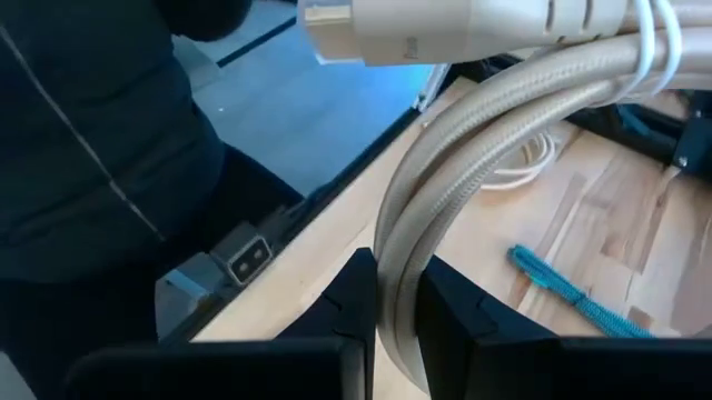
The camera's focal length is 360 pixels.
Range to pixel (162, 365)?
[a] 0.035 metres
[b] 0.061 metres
a
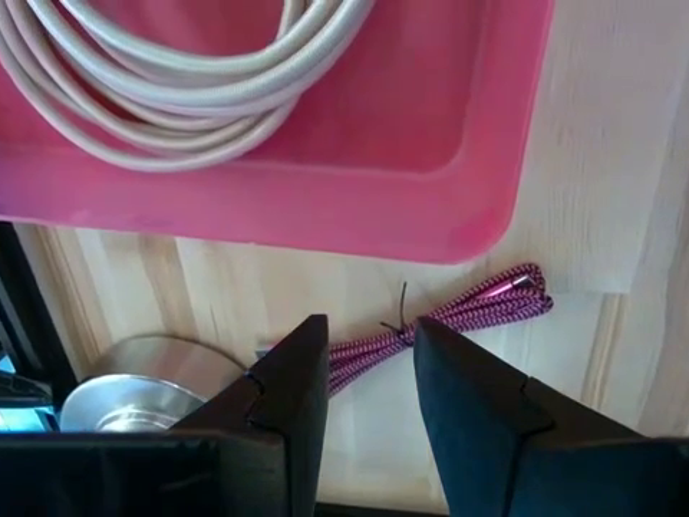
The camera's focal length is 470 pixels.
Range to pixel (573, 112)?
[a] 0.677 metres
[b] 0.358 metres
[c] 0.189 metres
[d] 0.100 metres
c
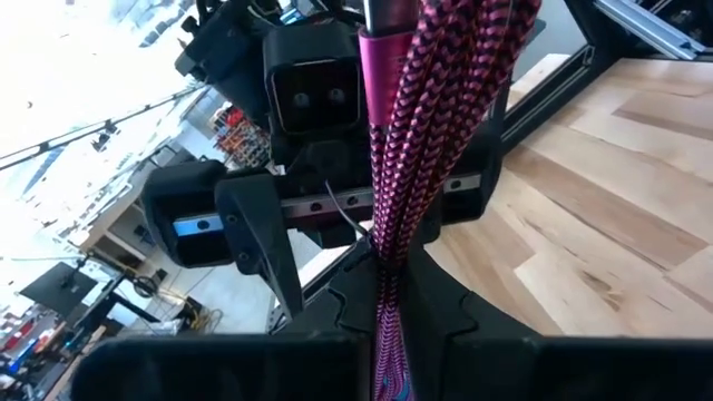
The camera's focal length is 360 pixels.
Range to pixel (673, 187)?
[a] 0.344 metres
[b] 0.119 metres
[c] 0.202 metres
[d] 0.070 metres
a
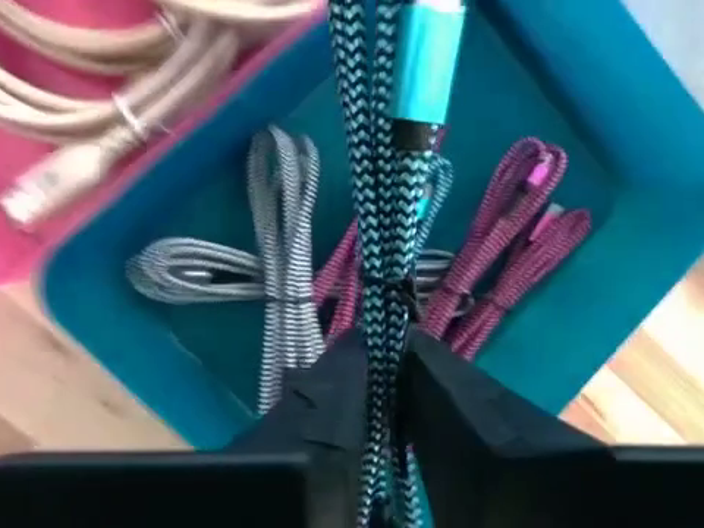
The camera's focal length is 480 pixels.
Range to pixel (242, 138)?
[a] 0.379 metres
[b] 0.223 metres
b
